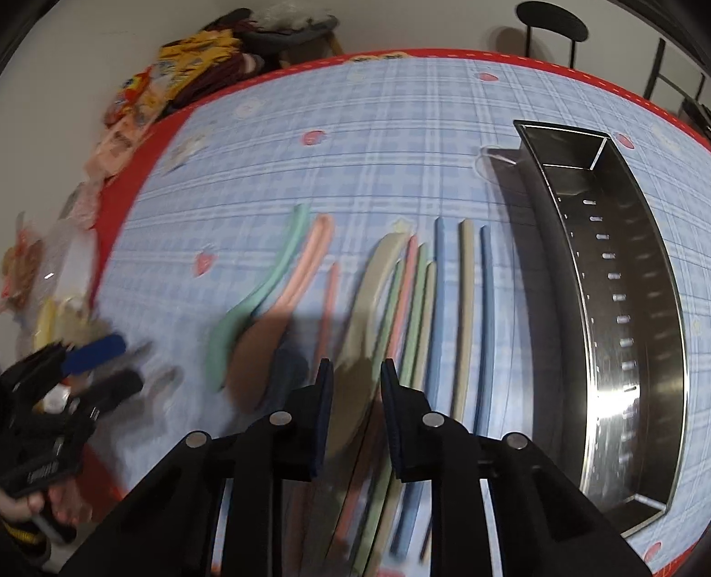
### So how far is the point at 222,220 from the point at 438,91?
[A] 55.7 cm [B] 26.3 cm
B

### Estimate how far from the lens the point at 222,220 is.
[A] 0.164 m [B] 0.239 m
B

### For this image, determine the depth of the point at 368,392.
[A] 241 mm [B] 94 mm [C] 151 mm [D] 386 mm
C

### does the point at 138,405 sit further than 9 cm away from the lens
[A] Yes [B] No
A

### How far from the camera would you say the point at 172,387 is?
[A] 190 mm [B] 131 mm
A

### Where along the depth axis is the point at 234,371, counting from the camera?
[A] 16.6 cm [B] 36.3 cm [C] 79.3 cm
A

